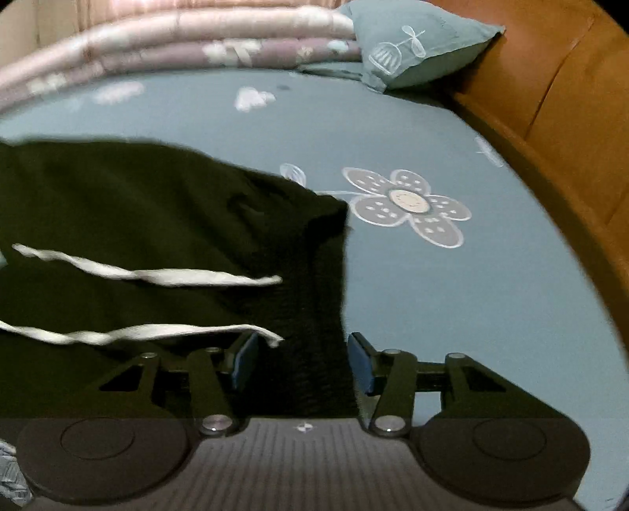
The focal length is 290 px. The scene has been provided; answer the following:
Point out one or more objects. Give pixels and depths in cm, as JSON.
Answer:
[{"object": "blue-green pillow", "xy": [413, 43], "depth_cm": 53.0}, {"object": "drawstrings", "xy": [177, 277], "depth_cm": 17.5}, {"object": "bed sheet", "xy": [451, 295], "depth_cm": 23.5}]

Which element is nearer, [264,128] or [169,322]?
[169,322]

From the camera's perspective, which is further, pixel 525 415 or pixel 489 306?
pixel 489 306

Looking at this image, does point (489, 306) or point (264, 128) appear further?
point (264, 128)

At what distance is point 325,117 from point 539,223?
15.72 inches

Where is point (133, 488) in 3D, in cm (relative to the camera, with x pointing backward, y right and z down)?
(-3.3, -3.1, 3.9)

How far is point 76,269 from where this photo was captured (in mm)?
176

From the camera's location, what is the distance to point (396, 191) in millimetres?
331

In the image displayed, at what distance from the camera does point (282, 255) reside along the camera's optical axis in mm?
199

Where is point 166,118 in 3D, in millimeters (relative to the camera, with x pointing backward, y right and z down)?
(-400, -236, -254)

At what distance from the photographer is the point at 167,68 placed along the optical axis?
638 mm

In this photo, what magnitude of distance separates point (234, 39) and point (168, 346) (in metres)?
0.88

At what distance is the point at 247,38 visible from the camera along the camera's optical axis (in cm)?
63.6

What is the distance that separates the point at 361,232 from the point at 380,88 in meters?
0.57

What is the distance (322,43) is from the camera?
656 mm

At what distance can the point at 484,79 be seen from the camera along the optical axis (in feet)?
1.69

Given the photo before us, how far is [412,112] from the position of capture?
0.56 meters

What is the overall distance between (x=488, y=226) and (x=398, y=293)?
0.632ft
